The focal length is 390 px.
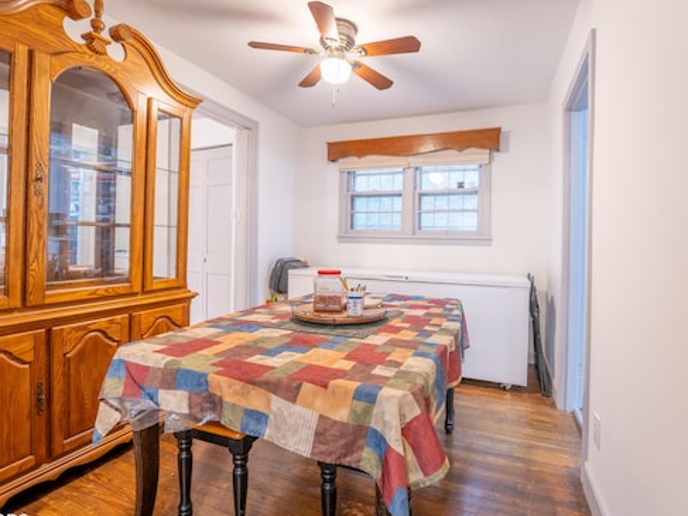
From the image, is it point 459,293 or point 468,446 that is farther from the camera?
point 459,293

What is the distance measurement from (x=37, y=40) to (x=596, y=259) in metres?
2.64

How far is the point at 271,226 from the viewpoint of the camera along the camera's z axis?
4.10 m

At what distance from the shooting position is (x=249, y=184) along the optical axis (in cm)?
375

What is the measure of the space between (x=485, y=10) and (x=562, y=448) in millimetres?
2535

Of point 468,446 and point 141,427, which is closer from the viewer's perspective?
point 141,427

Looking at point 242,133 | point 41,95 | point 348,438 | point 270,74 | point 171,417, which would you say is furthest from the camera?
point 242,133

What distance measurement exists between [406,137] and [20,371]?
11.5ft

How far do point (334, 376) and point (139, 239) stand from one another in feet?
5.39

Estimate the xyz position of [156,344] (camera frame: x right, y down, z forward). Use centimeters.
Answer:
(-66, 30, 138)

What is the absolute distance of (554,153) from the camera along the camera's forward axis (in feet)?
10.1

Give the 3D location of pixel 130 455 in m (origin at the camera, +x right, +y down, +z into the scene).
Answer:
(-1.16, 1.08, 2.18)

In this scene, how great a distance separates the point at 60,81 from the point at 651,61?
2.39 meters

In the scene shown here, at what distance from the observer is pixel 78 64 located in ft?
6.09

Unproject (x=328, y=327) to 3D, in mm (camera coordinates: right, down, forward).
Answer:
(-63, 293, 1659)

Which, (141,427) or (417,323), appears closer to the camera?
(141,427)

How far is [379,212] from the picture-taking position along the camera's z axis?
4306 mm

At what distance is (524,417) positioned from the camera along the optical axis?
261 cm

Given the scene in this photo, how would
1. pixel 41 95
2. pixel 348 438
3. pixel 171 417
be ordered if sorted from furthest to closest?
1. pixel 41 95
2. pixel 171 417
3. pixel 348 438

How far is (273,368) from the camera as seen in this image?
3.87 ft

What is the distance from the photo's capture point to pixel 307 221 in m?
4.54

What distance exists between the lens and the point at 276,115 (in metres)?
4.05

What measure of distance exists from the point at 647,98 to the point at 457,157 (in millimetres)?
2717
